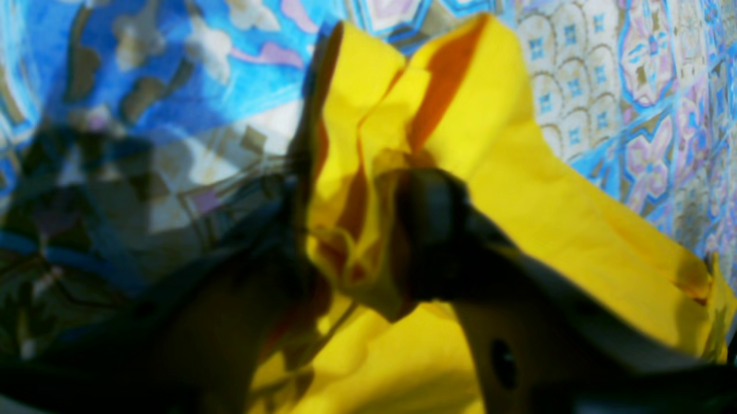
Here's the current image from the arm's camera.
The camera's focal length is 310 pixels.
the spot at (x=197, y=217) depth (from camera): 11.6 centimetres
